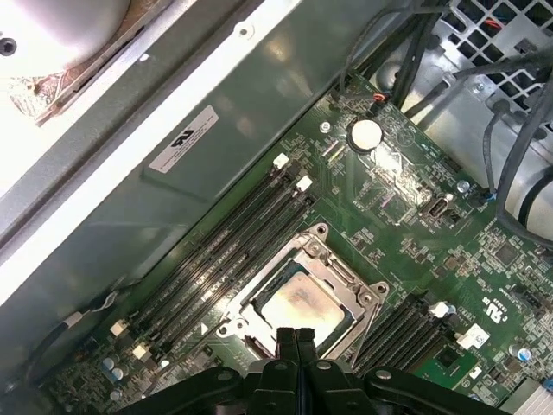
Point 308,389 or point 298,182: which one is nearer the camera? Point 308,389
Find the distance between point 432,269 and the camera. 8.9 inches
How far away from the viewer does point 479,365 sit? 8.8 inches
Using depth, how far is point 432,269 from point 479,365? 2.7 inches
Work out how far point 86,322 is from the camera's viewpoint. 8.3 inches
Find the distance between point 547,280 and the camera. 8.9 inches
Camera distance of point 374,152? 9.1 inches
